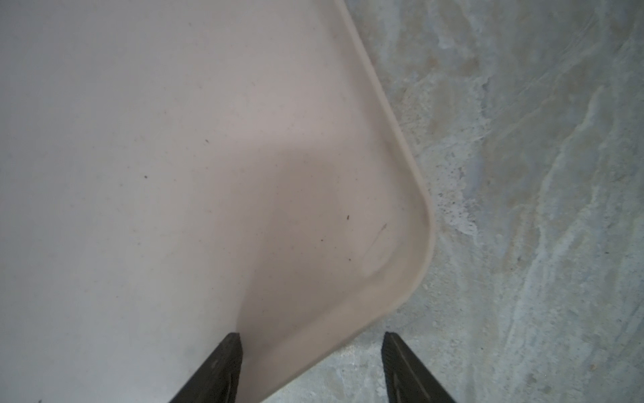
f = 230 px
Tell me the distance between the camera and point (x=462, y=72). [m] A rough figure will do. Tell me briefly.

Approximately 0.11 metres.

Report the depth value at point (x=159, y=146). [m] A rough figure will do. Tell me briefly.

It's 0.09 metres away.

What's the depth to point (x=438, y=219) in m? A rough figure will do. Tell me briefly.

That's 0.11 metres.

I need to know which is nearer the camera, point (x=566, y=247) or point (x=307, y=70). Tell me briefly.

Pretty sure it's point (x=307, y=70).

